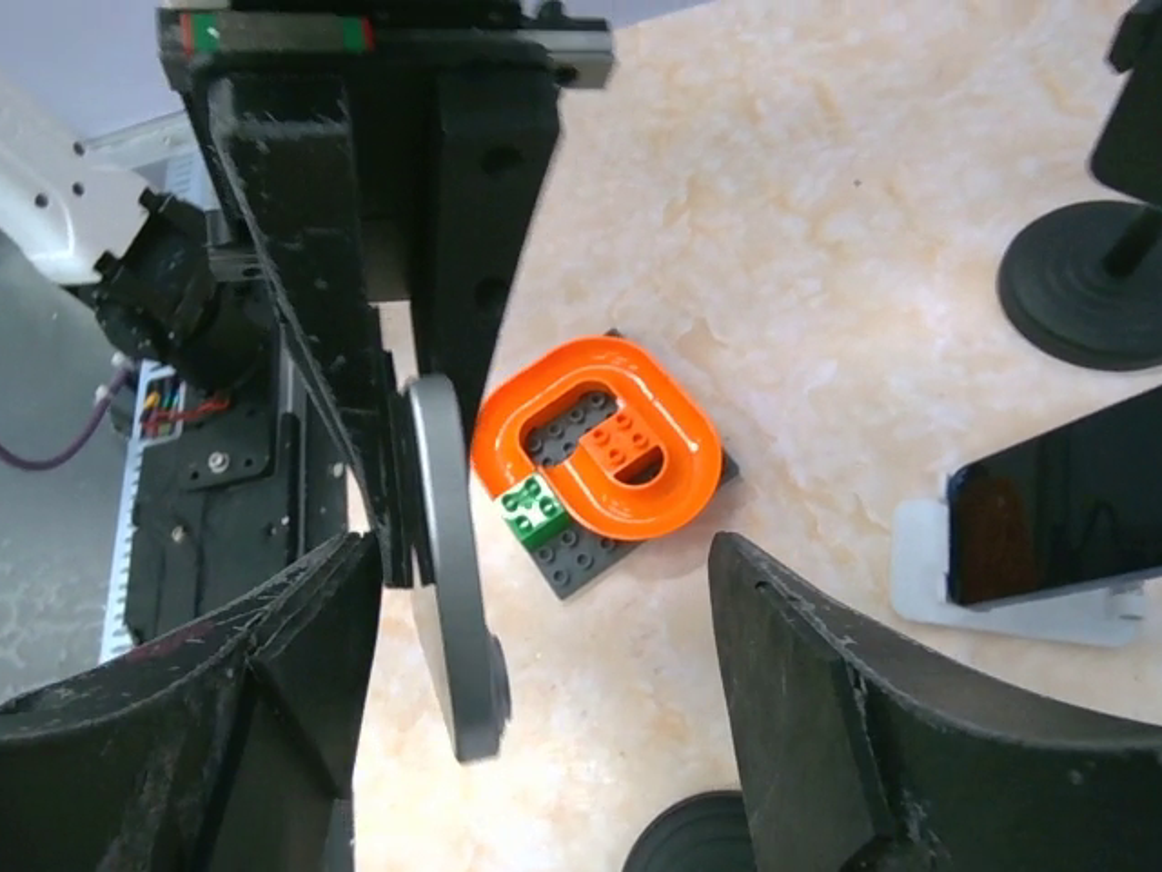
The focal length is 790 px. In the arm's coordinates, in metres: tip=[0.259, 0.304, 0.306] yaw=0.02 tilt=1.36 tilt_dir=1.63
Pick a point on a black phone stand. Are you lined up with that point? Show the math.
Black phone stand: at (1108, 267)
Where the gripper would land if it went straight down: (663, 746)
Gap right in the image ≈ 0.270 m
Gap up in the image ≈ 0.239 m
Image right, in the arm's axes = (cos(yaw), sin(yaw)) = (cos(0.02), sin(0.02)) = (1.000, 0.020)
Image up, in the arm's axes = (-sin(yaw), cos(yaw)) = (-0.020, 1.000)
Move = gap right * image right + gap up * image up = 0.270 * (1.000, 0.020) + 0.239 * (-0.020, 1.000) = (0.265, 0.244) m
New position = tip + move = (0.259, 0.304) + (0.265, 0.244) = (0.524, 0.548) m
Distance to move = sqrt(0.265^2 + 0.244^2) = 0.360 m
Lined up (within 0.02 m)? 0.360 >= 0.02, so no
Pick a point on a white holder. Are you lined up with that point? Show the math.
White holder: at (1097, 616)
Where the gripper would land if it went straight down: (663, 746)
Gap right in the image ≈ 0.215 m
Gap up in the image ≈ 0.050 m
Image right, in the arm's axes = (cos(yaw), sin(yaw)) = (cos(0.02), sin(0.02)) = (1.000, 0.020)
Image up, in the arm's axes = (-sin(yaw), cos(yaw)) = (-0.020, 1.000)
Move = gap right * image right + gap up * image up = 0.215 * (1.000, 0.020) + 0.050 * (-0.020, 1.000) = (0.214, 0.054) m
New position = tip + move = (0.259, 0.304) + (0.214, 0.054) = (0.473, 0.358) m
Distance to move = sqrt(0.214^2 + 0.054^2) = 0.221 m
Lined up (within 0.02 m)? 0.221 >= 0.02, so no
